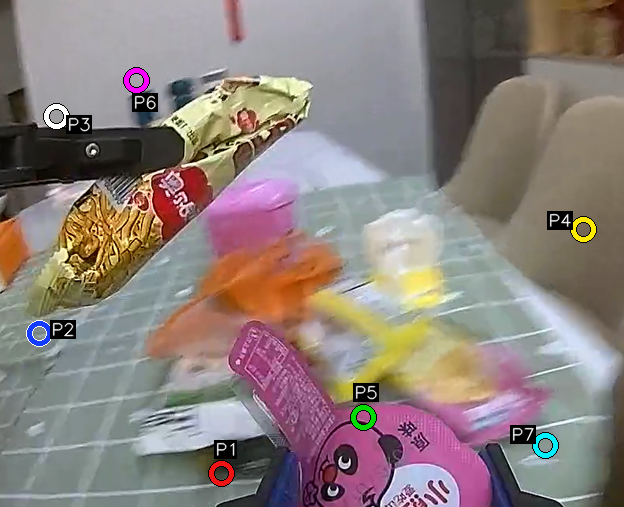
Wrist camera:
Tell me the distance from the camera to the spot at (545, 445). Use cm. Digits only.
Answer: 23.2
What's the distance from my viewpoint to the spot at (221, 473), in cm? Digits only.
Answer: 25.9
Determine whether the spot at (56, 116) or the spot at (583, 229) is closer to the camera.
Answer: spot at (583, 229)
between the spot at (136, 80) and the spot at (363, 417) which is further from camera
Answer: spot at (136, 80)
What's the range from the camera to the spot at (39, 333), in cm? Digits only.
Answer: 47.3
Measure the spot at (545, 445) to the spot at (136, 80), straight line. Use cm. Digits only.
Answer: 217.3
